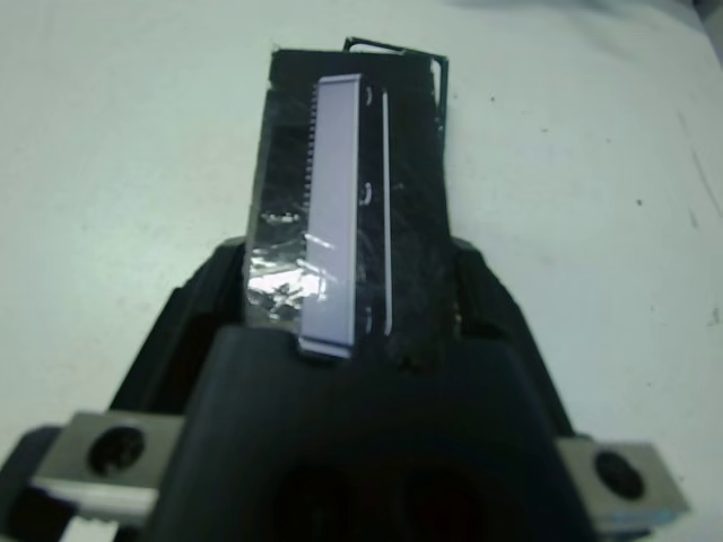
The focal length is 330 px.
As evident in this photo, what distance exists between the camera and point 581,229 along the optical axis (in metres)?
0.16

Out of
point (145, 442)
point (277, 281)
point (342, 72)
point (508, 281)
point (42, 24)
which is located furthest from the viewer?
point (42, 24)

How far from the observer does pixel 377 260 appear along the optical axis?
3.44 inches

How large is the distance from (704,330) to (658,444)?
6.2 centimetres

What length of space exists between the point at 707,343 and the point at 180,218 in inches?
9.35

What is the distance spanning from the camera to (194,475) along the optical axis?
0.04m

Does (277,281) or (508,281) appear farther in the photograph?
(508,281)

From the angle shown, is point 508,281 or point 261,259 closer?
point 261,259

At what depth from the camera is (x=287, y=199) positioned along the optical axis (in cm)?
9.5

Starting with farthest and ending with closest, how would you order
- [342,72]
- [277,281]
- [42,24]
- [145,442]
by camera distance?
1. [42,24]
2. [342,72]
3. [277,281]
4. [145,442]

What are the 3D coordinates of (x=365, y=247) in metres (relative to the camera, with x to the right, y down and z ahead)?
(0.006, -0.007, 0.089)

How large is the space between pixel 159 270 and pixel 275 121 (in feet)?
0.23

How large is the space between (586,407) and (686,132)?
0.19m

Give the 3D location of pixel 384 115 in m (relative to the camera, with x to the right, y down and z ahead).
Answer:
(0.014, -0.050, 0.106)

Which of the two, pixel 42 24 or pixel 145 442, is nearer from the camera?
pixel 145 442

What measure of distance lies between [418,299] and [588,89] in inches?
8.13

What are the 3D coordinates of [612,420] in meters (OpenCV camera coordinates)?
(0.105, 0.057, 0.127)

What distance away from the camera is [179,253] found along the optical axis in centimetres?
13.1

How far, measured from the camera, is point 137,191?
5.47 inches

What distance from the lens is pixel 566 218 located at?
0.16 meters

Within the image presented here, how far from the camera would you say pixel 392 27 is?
197 mm

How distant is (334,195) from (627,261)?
150 millimetres

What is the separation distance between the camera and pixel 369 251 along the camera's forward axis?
88mm
